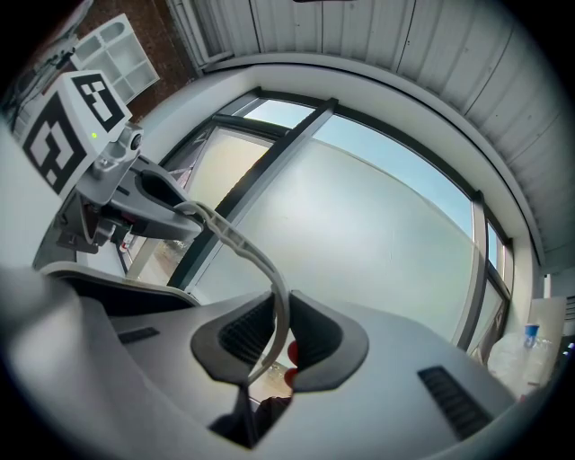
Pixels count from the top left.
Prompt: how far the spot at pixel <317, 129> from the handle at <267, 267>
(in mm) Roughly is fine.
Response: 1172 mm.

Prompt: How far does the handle at <267, 267> lie from the point of view of this shot (mm)? Roughly is fine.
Response: 106 mm.

Prompt: So is the spot at pixel <324, 106> further from the camera than 2000 mm, would you say? (Y/N)
Response: N.

Prompt: Depth reading at the spot at pixel <307, 119> (mm)? Roughly is fine.
Response: 815 mm.

Prompt: How far off is the spot at pixel <275, 190> from whoever took this picture (mm)? Roughly is fine.
Response: 768 mm.

Prompt: Estimate the camera's range to the spot at pixel <176, 203>. (in mm) Roughly is fine.
Response: 138 mm.

